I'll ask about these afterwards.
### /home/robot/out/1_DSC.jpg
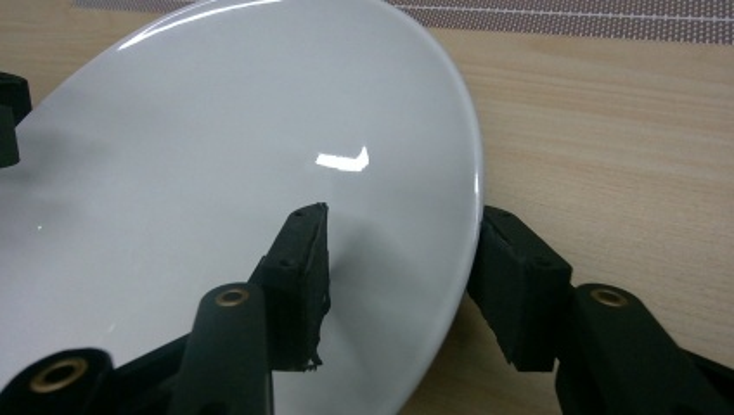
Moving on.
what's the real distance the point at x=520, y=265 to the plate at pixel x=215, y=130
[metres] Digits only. 0.146
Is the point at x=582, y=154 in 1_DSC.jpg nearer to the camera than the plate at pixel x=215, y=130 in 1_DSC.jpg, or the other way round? point at x=582, y=154 in 1_DSC.jpg
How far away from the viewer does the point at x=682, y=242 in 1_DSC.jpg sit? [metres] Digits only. 0.112
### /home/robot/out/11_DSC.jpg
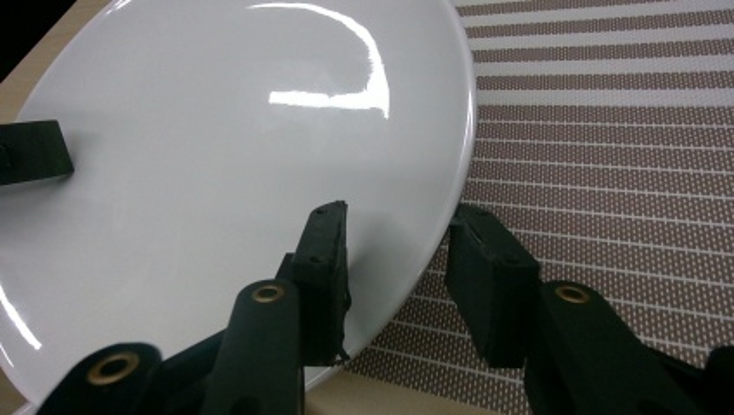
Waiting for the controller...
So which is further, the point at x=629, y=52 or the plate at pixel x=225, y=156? point at x=629, y=52
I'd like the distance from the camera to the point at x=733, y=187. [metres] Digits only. 0.156
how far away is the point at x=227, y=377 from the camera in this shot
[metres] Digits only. 0.050
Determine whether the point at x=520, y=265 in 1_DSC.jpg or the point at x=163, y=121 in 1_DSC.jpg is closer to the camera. point at x=520, y=265 in 1_DSC.jpg
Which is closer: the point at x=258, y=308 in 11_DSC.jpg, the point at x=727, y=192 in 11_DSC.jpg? point at x=258, y=308 in 11_DSC.jpg
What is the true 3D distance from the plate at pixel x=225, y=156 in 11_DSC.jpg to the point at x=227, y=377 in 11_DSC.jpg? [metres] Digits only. 0.114
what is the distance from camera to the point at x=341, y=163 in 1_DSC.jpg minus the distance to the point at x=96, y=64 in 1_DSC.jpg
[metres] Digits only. -0.049
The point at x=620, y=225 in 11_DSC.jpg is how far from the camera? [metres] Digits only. 0.160
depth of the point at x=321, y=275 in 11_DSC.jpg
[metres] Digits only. 0.069
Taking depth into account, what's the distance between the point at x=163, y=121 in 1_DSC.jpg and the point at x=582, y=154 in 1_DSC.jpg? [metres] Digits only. 0.178
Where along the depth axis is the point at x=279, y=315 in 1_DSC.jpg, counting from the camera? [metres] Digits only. 0.070
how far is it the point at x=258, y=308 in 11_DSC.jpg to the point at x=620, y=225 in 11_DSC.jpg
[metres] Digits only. 0.160
